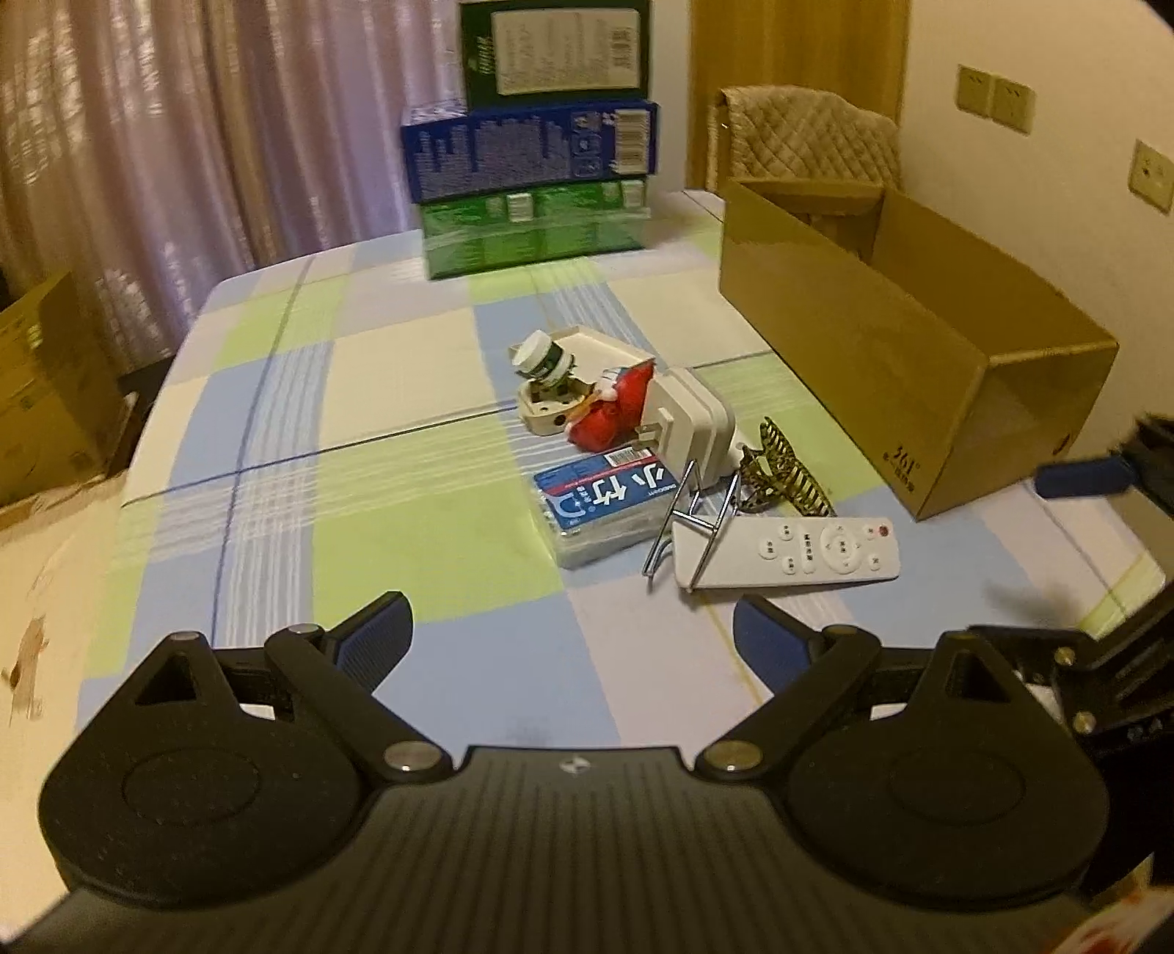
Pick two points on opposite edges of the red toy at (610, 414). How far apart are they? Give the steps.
Physical span ≈ 7.8 cm
Edges: (585, 450), (649, 360)
Span in pixels = √((649 − 585)² + (450 − 360)²) = 110 px
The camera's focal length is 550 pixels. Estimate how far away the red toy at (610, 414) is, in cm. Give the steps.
Depth = focal length × physical span / span in pixels = 550 × 7.8 / 110 = 39.0 cm
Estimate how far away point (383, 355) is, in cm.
48.6
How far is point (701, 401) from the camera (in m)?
0.32
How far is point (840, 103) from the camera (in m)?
0.71
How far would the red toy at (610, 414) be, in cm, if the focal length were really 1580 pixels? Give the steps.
Depth = focal length × physical span / span in pixels = 1580 × 7.8 / 110 = 112.0 cm
